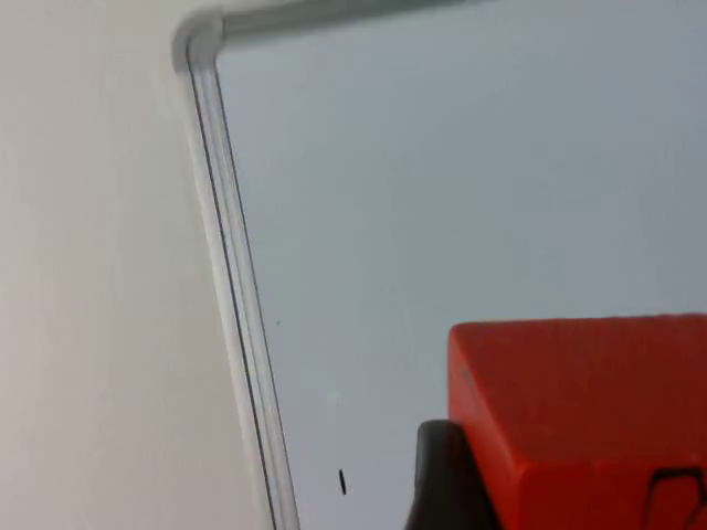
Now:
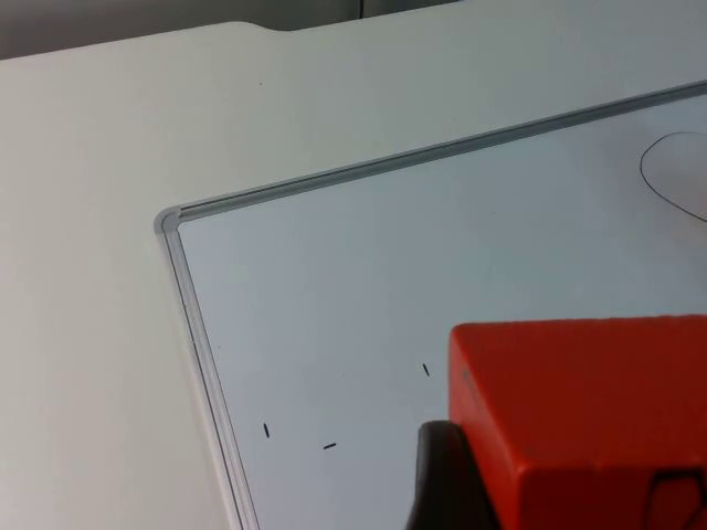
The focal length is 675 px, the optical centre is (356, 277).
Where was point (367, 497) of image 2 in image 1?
out of view
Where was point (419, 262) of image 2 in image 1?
[603, 201]
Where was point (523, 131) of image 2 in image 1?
out of view
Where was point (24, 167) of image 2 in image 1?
out of view
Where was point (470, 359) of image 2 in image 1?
on the gripper
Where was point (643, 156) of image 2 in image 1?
out of view
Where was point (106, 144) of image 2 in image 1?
out of view
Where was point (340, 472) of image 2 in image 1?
out of view
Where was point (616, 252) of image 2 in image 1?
out of view
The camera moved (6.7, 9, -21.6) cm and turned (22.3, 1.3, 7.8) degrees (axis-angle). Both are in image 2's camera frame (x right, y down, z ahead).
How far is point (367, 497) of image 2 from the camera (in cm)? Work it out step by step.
Match in image 1: out of view, so can't triangulate
Depth: about 44.9 cm
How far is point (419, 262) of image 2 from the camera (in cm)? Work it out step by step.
Match in image 1: (603, 201)
Lens distortion: small
With the camera's turn undone = (603, 201) rotated by (-22.3, -1.3, -7.8) degrees = (597, 434)
Shift in x = 597 - 419 = 178 px
Pixels from centre = 597 - 356 = 241 px
Depth = (focal length * move right - pixels from centre * move ahead) / shift = (675 * 6.7 - 241 * (-21.6)) / 178 = (4522.5 - (-5205.6)) / 178 = 9728.1 / 178 = 54.7 cm
